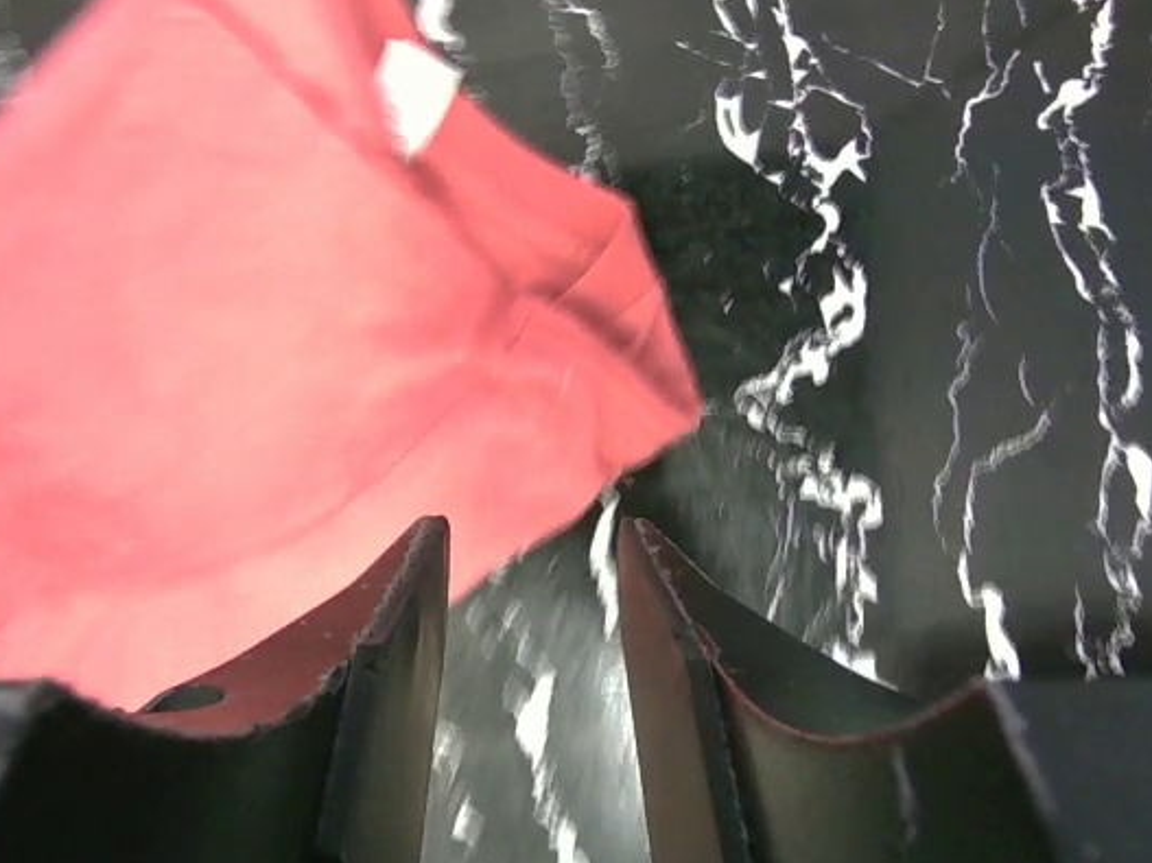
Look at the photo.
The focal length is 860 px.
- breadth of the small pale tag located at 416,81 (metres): 0.03
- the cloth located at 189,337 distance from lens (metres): 0.32
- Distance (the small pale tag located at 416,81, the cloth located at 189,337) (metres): 0.13
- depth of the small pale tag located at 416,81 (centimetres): 30
